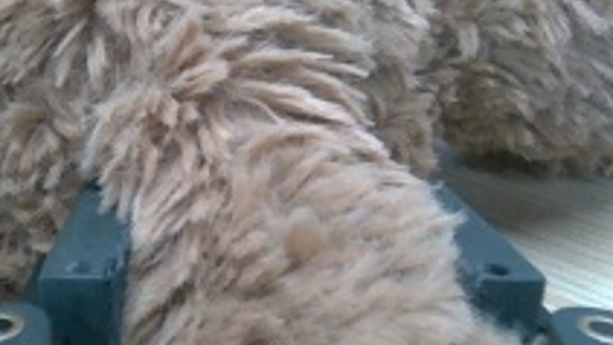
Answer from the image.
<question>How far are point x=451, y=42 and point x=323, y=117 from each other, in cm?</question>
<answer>about 6 centimetres</answer>
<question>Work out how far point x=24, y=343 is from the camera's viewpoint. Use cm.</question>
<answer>about 6 centimetres</answer>
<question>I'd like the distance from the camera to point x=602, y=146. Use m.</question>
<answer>about 0.15 metres</answer>
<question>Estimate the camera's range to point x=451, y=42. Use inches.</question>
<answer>about 5 inches</answer>
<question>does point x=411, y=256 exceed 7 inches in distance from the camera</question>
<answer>no</answer>
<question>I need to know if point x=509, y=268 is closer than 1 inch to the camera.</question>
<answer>no</answer>
